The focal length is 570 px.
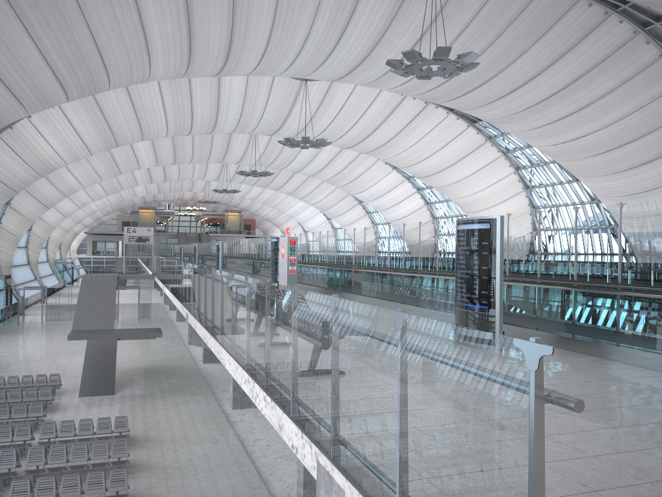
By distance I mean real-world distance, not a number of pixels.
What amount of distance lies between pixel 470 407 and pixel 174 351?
3560 centimetres

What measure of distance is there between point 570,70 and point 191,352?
91.9 feet

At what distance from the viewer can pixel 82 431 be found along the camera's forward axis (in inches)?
735

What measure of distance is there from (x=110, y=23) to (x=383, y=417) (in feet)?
85.2

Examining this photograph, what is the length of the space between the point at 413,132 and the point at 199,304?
136 feet

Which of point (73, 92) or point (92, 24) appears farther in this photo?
point (73, 92)

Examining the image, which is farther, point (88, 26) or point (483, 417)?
point (88, 26)

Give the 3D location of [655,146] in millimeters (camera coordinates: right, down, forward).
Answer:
(20264, -6364, 35834)

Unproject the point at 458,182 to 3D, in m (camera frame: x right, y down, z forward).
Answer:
(12.09, -6.31, 54.57)

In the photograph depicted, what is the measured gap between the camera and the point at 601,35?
3012cm

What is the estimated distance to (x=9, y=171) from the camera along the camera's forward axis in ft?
135

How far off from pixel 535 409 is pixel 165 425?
2082 centimetres

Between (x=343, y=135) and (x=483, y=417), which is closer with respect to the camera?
(x=483, y=417)

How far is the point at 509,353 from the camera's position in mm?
1975

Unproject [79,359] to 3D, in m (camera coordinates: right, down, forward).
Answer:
(-14.44, 6.36, 32.88)

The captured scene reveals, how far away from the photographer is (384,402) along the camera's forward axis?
2.92 meters

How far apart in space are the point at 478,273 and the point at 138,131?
41.8 m

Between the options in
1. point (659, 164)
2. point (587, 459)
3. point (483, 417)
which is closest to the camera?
point (483, 417)

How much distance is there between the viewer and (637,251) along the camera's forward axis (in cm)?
895

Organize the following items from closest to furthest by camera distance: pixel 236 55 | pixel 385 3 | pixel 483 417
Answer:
pixel 483 417 < pixel 385 3 < pixel 236 55

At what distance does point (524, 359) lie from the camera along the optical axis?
6.23 ft

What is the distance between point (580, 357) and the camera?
24.7 ft

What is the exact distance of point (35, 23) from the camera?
2308 cm
